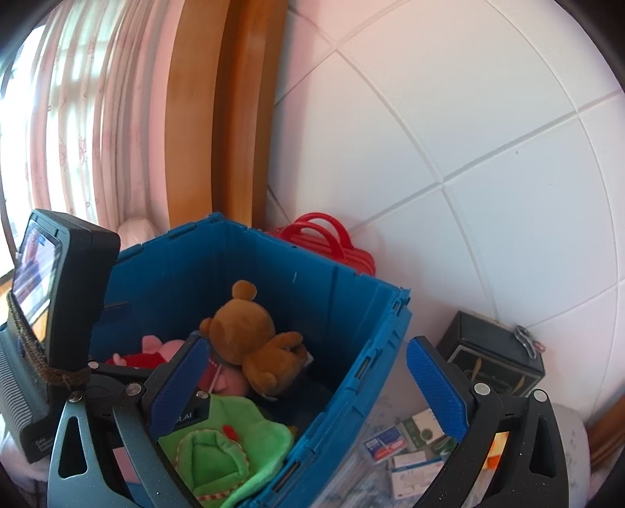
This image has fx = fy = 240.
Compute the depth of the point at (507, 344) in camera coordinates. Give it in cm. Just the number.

36.6

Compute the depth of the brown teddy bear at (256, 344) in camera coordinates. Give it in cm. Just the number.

34.0

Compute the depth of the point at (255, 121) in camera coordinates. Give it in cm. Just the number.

46.7

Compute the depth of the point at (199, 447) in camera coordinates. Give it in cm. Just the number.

19.5

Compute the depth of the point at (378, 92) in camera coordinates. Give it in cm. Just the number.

39.5

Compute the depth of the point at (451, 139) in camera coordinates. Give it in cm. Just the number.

36.1

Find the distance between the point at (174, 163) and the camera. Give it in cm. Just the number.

62.1

